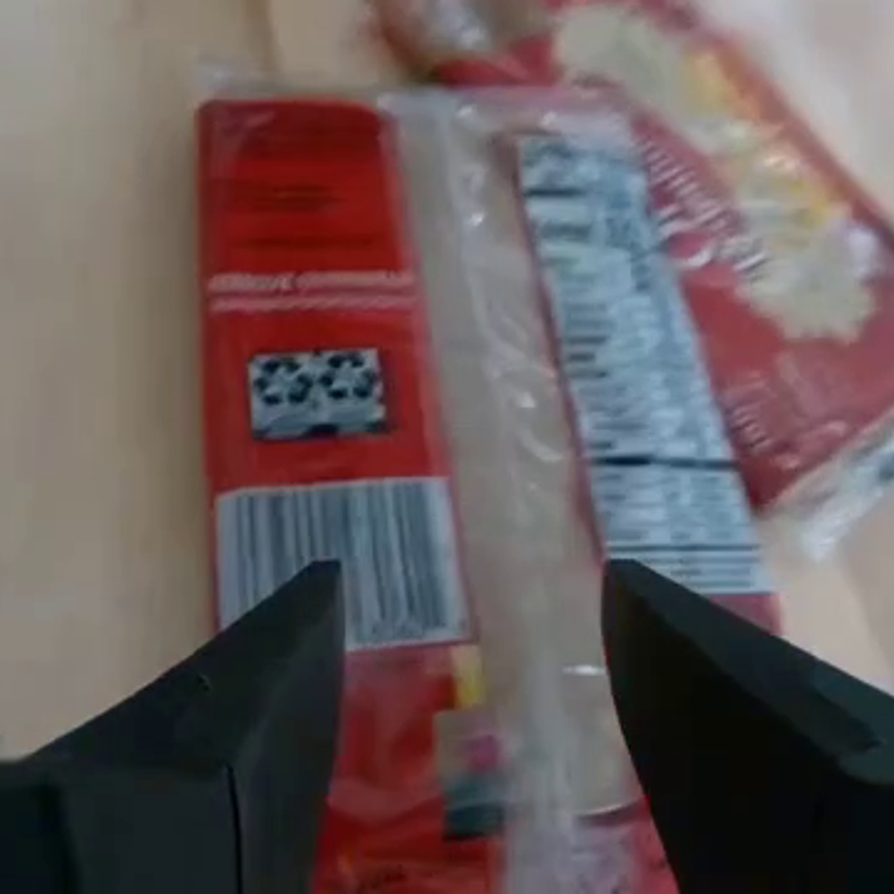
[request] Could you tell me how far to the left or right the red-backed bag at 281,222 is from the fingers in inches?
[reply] 1.3 to the left
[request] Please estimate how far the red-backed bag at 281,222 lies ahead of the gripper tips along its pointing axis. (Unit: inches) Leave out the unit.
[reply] 2.2
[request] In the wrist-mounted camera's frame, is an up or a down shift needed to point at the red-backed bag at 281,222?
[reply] up
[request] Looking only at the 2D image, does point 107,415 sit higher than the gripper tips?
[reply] yes
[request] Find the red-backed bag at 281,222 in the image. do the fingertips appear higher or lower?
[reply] lower
